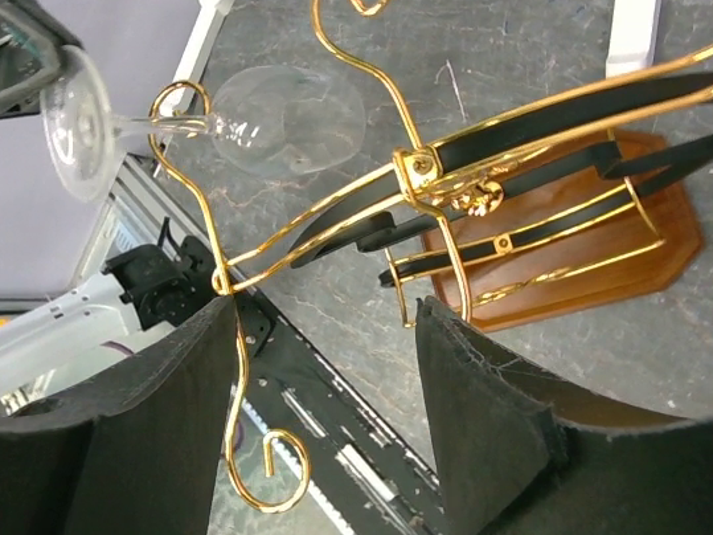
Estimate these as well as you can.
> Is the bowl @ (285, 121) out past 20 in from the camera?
no
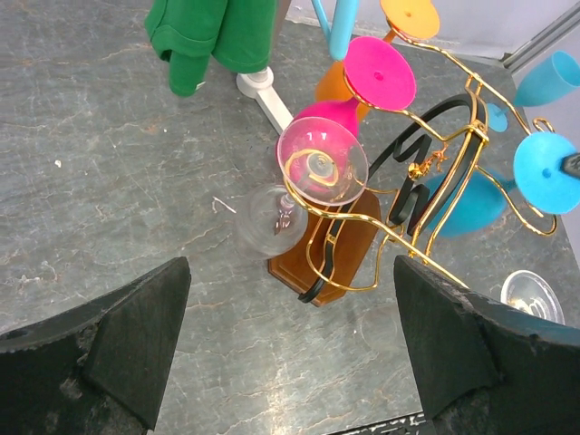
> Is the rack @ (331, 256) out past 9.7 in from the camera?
yes
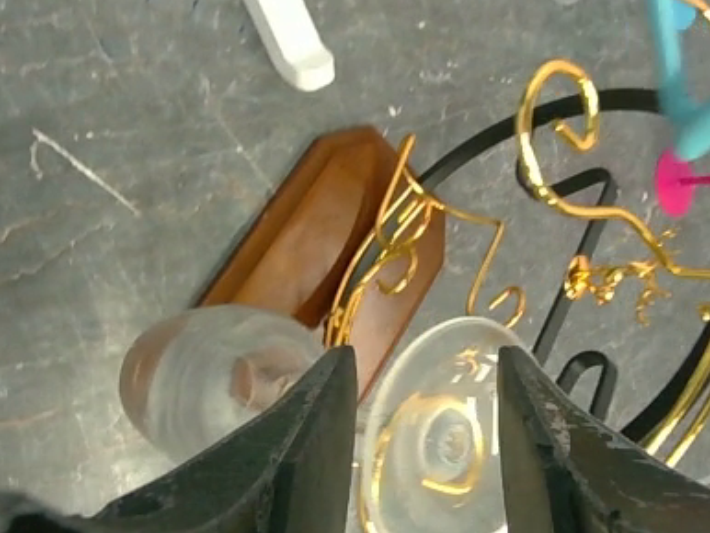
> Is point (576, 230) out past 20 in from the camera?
yes
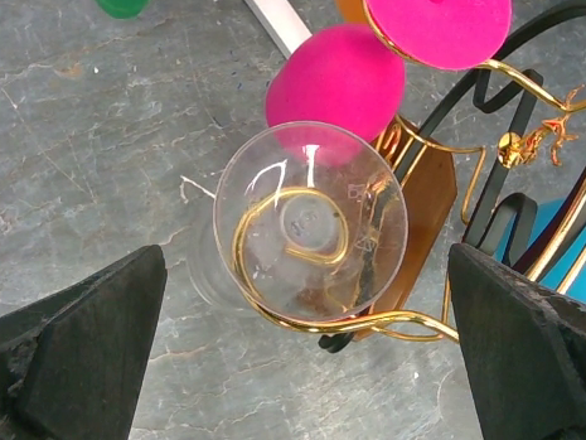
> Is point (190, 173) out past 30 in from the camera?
no
